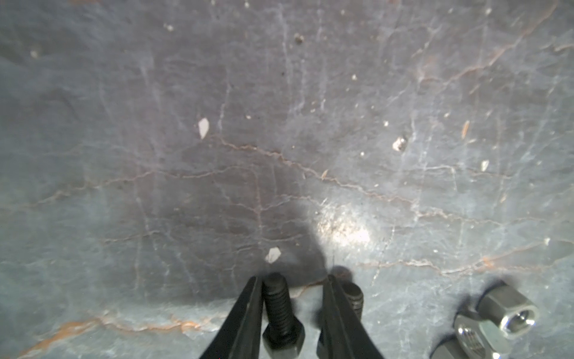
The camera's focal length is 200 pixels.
| lateral gap to the black screw at pixel column 276, row 289 | Left: 0.006 metres. |
